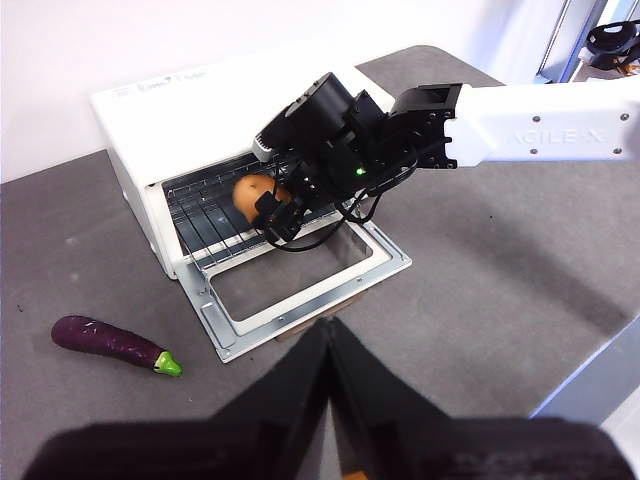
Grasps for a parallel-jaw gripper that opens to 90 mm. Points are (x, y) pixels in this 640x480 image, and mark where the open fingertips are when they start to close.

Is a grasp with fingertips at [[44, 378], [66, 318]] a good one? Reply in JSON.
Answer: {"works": false, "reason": "off_balance"}

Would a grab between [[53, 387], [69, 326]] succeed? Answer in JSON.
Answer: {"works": false, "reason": "off_balance"}

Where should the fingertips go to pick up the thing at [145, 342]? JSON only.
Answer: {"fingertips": [[99, 371], [129, 324]]}

